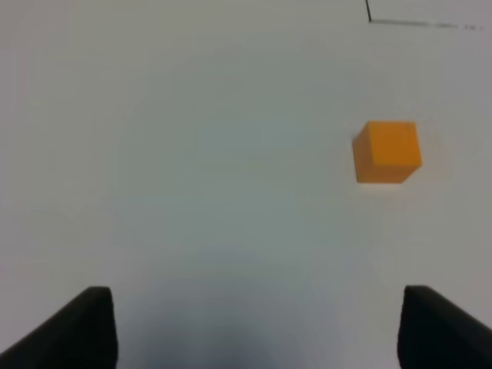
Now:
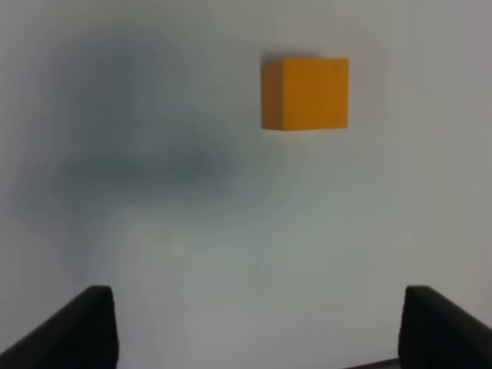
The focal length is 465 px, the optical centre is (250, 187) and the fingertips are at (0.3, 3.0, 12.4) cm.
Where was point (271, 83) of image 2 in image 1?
[361, 144]
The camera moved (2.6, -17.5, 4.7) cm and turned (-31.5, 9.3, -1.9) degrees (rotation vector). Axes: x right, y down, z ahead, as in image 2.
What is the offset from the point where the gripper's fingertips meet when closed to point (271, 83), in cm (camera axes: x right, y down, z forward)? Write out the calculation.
Match in image 1: (361, 144)
Lens distortion: small
Without the rotation = (361, 144) rotated by (31.5, -9.3, 1.9) degrees = (305, -151)
Parallax in y = -151 − 83 = -234 px
Pixels from centre = -151 − 187 = -338 px
Depth = (focal length × move down − pixels from centre × move ahead) / parallax = (465 × (-17.5) − (-338) × 4.7) / (-234) = (-8137.5 − (-1588.6)) / (-234) = -6548.9 / (-234) = 28.0 cm
Right of the camera = (x − centre x) × depth / focal length = (271 − 250) × 28.0 / 465 = 1.3 cm
Down from the camera = (y − centre y) × depth / focal length = (83 − 187) × 28.0 / 465 = -6.3 cm
Offset = (right, down, depth) − fingertips = (1.3, -6.3, 28.0) − (0.3, 3.0, 12.4) = (1.0, -9.3, 15.6) cm
Between the fingers? no
